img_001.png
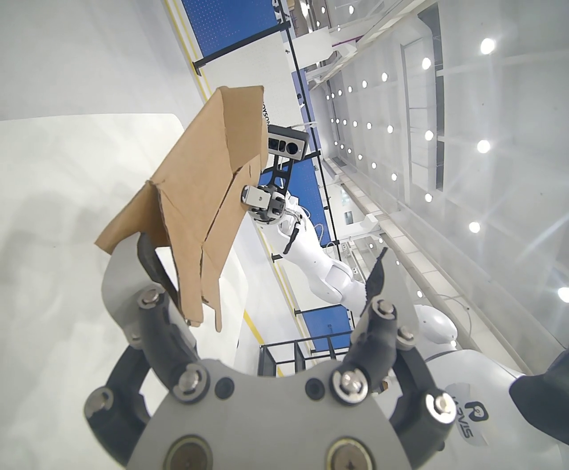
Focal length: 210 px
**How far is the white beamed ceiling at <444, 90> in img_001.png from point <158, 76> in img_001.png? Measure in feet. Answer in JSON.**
{"value_ft": 13.2}

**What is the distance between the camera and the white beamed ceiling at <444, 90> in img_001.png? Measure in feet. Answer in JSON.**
{"value_ft": 10.1}

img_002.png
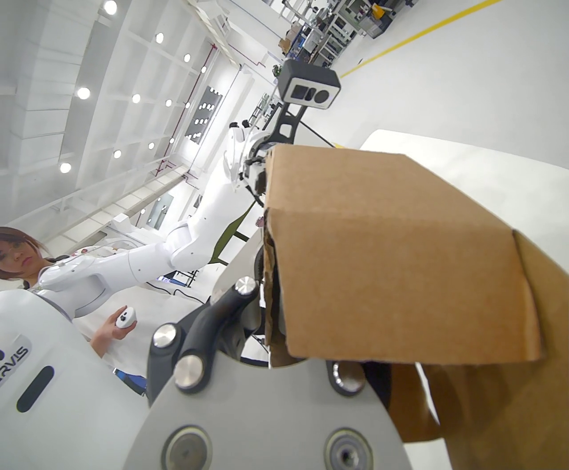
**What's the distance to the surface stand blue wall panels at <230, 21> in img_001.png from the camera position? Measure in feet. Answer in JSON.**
{"value_ft": 7.3}

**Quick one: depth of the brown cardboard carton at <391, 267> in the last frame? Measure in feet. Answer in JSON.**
{"value_ft": 0.2}

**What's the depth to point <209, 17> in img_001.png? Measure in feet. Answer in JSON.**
{"value_ft": 7.3}

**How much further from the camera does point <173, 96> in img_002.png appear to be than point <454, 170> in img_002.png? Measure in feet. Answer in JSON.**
{"value_ft": 17.6}

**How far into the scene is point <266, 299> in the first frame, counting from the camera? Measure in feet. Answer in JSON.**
{"value_ft": 9.5}

